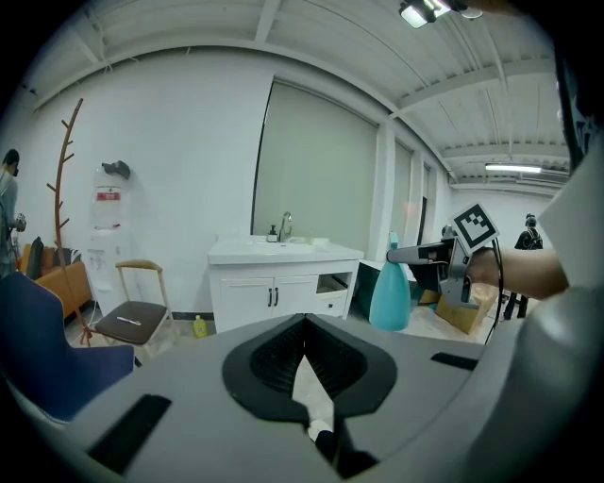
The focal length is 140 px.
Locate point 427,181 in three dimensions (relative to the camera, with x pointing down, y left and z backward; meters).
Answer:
(-1.427, -2.978, -2.625)

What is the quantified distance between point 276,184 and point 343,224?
931mm

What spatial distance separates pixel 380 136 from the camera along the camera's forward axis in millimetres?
1723

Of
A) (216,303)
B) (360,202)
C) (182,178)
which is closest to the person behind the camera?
(216,303)

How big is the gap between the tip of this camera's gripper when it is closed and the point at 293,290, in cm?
78.6

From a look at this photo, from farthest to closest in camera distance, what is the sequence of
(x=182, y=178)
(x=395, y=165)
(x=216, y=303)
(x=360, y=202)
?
(x=395, y=165) → (x=360, y=202) → (x=182, y=178) → (x=216, y=303)

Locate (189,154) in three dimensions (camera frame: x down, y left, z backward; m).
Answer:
(-0.675, 0.881, -0.828)

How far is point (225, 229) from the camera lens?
1.053m

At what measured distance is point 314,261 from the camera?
0.868m

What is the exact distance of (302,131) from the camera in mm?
1305

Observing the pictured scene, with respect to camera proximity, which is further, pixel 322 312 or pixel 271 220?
pixel 271 220

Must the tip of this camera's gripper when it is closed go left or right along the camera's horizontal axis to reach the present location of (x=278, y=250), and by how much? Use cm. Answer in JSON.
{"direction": "left", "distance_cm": 17.7}

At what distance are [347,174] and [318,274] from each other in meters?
1.348

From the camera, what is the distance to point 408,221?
2377mm

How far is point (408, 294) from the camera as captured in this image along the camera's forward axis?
22.9 cm

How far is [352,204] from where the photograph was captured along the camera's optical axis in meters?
1.726

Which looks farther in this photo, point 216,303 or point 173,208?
point 173,208

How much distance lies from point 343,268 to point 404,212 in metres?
2.205

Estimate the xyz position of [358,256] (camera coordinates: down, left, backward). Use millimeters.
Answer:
(114, -414, -1022)

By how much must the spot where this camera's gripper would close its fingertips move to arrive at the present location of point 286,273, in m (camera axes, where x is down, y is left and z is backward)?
(0.134, 0.103, -0.701)

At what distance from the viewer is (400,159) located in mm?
2097

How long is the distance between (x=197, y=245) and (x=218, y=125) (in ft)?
3.258

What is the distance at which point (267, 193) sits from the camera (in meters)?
1.285

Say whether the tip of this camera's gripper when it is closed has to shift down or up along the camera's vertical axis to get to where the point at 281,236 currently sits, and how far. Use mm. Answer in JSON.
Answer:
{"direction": "up", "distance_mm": 93}

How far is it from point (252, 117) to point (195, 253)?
123.8 cm

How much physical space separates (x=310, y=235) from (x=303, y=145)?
0.959m

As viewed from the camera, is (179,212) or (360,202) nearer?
(179,212)
